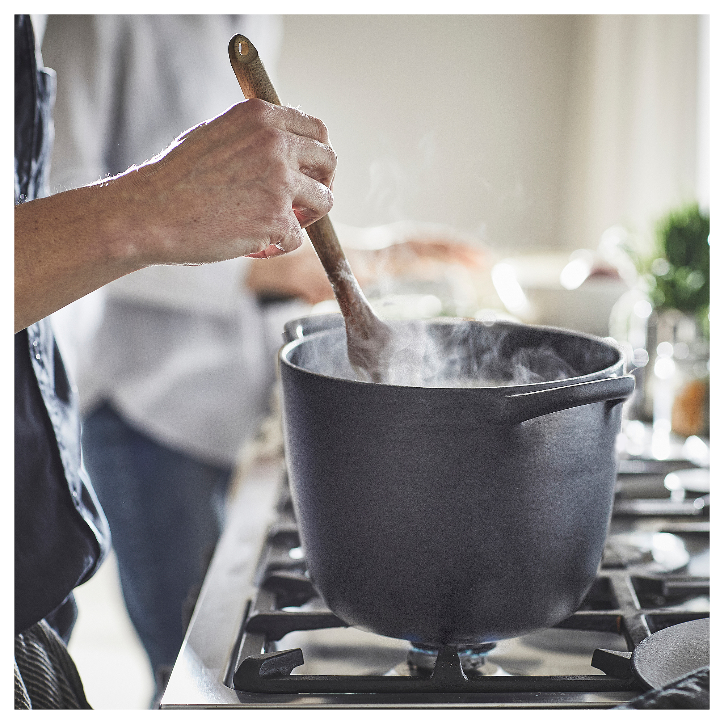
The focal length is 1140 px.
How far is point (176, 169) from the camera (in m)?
0.633
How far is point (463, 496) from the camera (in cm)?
63.6
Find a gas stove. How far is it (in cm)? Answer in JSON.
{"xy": [369, 669], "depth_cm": 73.3}
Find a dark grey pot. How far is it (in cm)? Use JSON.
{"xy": [452, 485], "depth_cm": 63.5}
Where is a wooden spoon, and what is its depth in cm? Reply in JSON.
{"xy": [324, 240], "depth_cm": 71.8}
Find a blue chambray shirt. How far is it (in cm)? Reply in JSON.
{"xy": [45, 402], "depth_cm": 79.1}
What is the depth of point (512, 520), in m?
0.641
